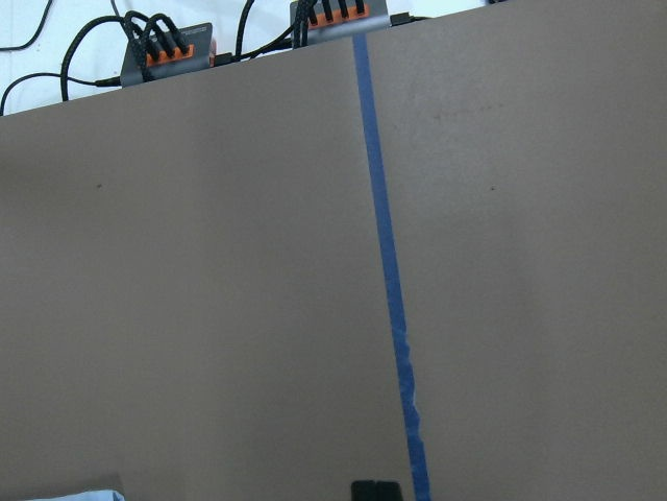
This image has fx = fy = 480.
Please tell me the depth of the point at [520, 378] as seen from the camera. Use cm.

30.3

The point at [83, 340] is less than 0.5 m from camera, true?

Yes

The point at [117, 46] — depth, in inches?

20.5

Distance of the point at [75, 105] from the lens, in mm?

394

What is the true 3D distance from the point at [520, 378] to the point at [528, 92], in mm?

194

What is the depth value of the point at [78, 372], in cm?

35.1

